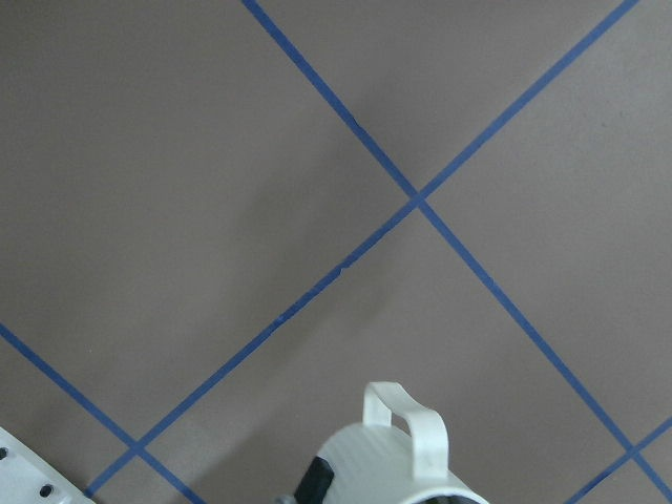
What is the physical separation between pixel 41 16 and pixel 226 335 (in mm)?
340

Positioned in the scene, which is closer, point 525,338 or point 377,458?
point 377,458

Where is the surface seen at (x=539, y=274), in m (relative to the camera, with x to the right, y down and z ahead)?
(0.213, 0.021, 0.514)

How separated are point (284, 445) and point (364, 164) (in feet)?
1.03

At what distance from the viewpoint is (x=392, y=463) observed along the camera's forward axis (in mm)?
285

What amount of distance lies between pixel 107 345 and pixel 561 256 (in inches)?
18.78

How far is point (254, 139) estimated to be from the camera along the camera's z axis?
1.536 feet

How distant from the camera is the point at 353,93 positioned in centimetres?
46.6

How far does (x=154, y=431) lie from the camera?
0.52 metres

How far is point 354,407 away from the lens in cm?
52.8

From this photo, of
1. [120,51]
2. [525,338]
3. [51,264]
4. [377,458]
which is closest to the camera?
[377,458]

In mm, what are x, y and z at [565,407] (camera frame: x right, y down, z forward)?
(256, 171, 546)

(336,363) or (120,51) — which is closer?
(120,51)

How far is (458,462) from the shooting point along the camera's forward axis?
0.55m

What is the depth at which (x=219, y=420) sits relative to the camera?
520 mm

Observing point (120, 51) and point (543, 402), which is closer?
point (120, 51)

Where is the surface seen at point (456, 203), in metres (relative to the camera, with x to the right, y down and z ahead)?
(0.121, -0.052, 0.493)

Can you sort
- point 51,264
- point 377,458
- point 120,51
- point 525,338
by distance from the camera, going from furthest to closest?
1. point 525,338
2. point 51,264
3. point 120,51
4. point 377,458

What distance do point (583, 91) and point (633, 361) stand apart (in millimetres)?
299

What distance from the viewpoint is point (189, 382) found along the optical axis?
0.51 metres

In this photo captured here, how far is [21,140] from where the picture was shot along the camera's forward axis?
0.45 meters

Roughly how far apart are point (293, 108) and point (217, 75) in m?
0.08
